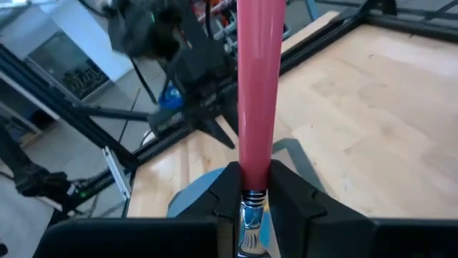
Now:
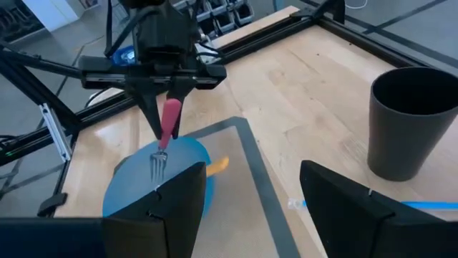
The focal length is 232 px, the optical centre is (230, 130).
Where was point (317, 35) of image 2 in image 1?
[366, 35]
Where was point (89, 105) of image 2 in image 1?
[143, 143]
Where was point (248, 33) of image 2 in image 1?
[286, 49]
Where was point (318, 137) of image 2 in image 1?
[389, 152]
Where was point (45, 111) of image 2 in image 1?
[106, 153]
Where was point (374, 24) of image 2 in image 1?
[432, 9]
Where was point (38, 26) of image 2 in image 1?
[105, 79]
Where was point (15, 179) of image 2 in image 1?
[94, 214]
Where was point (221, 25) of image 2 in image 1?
hidden
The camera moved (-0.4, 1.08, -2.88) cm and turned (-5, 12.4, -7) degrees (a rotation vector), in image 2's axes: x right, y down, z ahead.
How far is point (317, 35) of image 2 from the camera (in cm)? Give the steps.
Match in image 1: (366, 35)
Lens distortion: small
Without the rotation = (366, 35) rotated by (5, -12.4, 7) degrees = (319, 35)
Shift in x = 319 − 317 = 2 px, too small to triangulate
Estimated depth ≈ 59.8 cm
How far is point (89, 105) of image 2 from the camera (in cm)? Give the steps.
Match in image 1: (143, 143)
Lens distortion: small
Without the rotation = (143, 143) rotated by (5, -12.4, 7) degrees = (80, 108)
Shift in x = 80 − 89 = -9 px, too small to triangulate
Estimated depth ≈ 71.3 cm
